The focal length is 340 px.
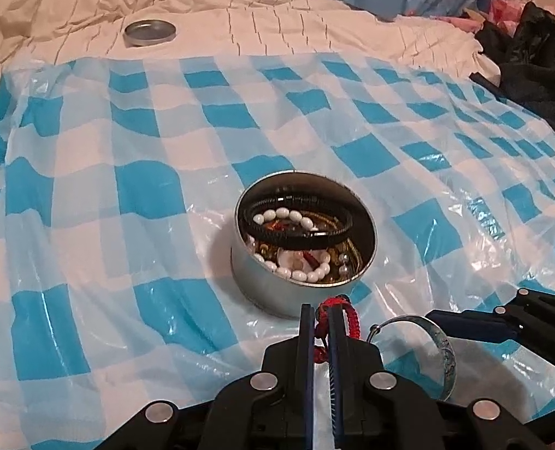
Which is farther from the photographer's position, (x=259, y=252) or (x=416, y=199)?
(x=416, y=199)

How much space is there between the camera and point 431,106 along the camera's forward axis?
498 mm

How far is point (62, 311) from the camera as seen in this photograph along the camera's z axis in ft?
0.576

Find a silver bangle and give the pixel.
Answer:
[446,355]

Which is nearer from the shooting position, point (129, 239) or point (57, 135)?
point (129, 239)

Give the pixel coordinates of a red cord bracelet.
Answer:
[354,324]

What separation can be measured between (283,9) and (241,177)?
2.146ft

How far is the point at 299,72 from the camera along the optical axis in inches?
19.02

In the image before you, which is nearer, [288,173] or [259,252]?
[259,252]

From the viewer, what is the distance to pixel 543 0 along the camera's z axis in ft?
3.339

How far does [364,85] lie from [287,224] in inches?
14.19

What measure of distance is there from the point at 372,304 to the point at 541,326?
123mm

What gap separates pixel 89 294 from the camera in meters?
0.190

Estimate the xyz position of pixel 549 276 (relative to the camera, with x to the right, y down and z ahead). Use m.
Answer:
(0.302, 0.058, 0.284)

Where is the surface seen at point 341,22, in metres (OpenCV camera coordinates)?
(0.147, -0.509, 0.721)

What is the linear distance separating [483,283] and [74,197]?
35.0cm

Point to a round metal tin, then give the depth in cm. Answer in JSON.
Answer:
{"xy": [263, 281], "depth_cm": 20.7}

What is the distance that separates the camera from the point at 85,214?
222 mm

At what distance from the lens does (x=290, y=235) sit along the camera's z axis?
0.719 ft

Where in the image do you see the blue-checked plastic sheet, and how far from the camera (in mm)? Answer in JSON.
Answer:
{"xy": [62, 213], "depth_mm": 217}

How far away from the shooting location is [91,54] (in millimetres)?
453
